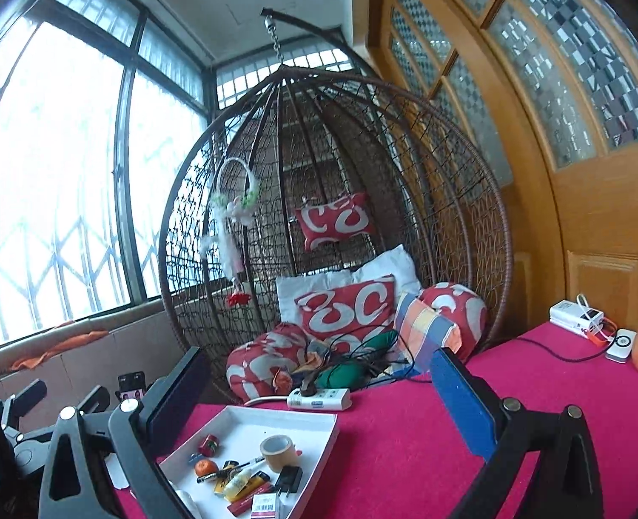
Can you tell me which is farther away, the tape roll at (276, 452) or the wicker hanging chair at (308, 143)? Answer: The wicker hanging chair.
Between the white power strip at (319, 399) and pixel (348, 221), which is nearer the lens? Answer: The white power strip at (319, 399).
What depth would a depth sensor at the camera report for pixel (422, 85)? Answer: Around 92.2 cm.
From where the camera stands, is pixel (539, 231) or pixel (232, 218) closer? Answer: Pixel (539, 231).
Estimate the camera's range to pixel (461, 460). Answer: Around 23.4 cm.
